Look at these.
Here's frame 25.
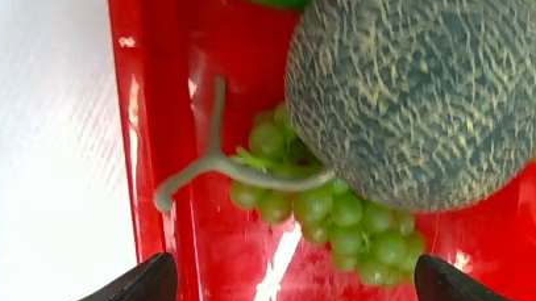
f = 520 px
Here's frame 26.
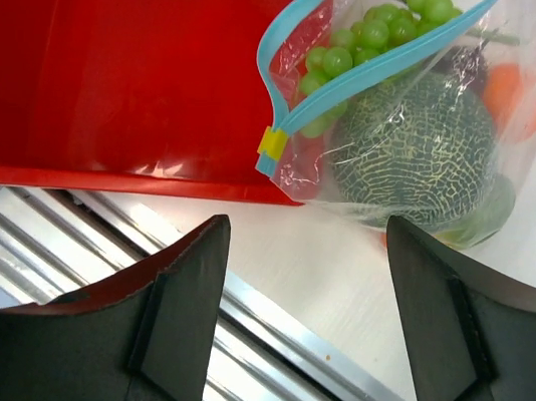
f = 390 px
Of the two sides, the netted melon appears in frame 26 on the right.
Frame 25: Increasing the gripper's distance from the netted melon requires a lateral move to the left.
